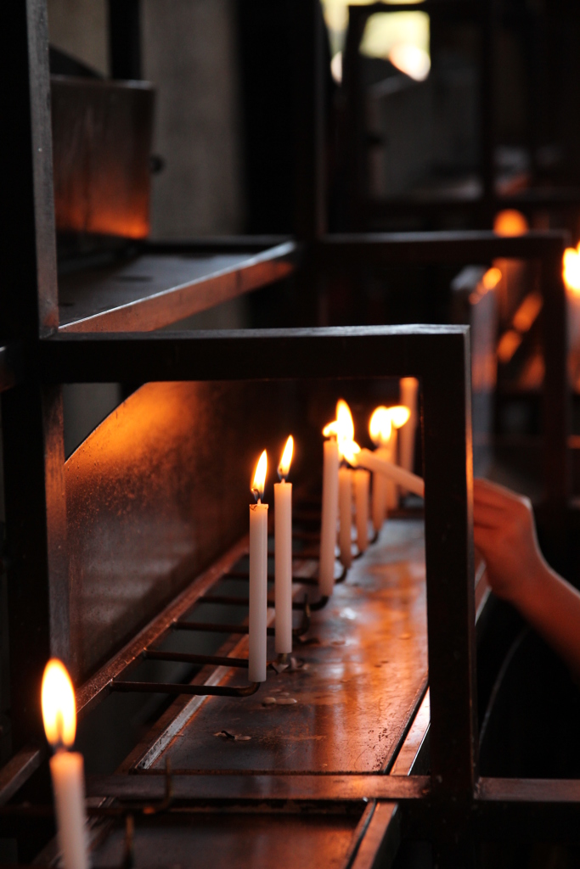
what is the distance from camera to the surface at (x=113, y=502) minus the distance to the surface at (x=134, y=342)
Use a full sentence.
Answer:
Along the viewing axis, the surface at (x=113, y=502) lies beyond the surface at (x=134, y=342) by 0.27 m.
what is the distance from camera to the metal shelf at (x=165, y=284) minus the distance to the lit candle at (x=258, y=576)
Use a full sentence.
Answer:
Along the viewing axis, the metal shelf at (x=165, y=284) lies beyond the lit candle at (x=258, y=576) by 0.26 m.
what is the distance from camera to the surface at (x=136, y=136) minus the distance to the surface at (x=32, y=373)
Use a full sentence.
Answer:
Along the viewing axis, the surface at (x=136, y=136) lies beyond the surface at (x=32, y=373) by 0.64 m.
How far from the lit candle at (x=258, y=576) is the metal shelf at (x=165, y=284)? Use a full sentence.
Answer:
As the crow flies, the metal shelf at (x=165, y=284) to the lit candle at (x=258, y=576) is 0.40 m.
